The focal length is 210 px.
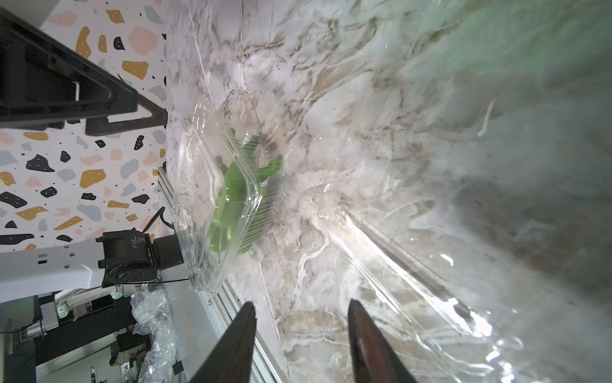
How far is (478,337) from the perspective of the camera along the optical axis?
0.385ft

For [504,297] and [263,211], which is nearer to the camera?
[504,297]

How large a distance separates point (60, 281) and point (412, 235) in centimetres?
47.2

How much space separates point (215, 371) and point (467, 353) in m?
0.139

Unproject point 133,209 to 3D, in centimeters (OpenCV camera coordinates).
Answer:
(-51.9, 5.7, 66.1)

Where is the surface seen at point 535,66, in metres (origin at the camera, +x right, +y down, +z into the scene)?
(0.103, -0.050, 0.094)

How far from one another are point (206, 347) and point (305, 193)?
46.0 cm

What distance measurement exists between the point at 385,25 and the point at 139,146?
691mm

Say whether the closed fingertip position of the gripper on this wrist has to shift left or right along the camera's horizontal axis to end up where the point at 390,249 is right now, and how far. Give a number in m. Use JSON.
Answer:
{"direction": "right", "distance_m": 0.061}

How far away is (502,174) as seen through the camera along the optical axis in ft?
0.343

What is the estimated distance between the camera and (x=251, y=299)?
0.298 m

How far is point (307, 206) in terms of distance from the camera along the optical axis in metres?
0.203

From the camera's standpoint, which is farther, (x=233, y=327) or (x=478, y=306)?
(x=478, y=306)

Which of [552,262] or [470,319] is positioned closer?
[552,262]

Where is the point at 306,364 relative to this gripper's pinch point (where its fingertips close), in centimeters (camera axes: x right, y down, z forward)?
(0.4, 12.1, 13.2)

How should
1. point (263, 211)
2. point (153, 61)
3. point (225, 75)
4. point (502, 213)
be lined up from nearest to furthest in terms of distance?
point (502, 213), point (263, 211), point (225, 75), point (153, 61)

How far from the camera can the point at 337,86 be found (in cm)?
16.7

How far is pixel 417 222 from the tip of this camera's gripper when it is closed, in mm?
88

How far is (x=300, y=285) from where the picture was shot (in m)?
0.221

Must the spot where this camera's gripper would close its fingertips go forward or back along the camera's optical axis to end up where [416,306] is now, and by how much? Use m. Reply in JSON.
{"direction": "forward", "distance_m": 0.044}

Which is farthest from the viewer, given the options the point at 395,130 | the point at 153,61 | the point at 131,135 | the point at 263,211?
the point at 131,135

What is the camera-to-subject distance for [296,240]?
8.61 inches

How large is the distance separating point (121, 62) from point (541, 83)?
0.717m

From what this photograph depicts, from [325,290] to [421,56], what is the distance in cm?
18.0

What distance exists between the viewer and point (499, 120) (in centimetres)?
10.4

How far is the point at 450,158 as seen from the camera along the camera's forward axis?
0.119 metres

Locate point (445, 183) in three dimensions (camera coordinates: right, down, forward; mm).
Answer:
(82, -3, 122)
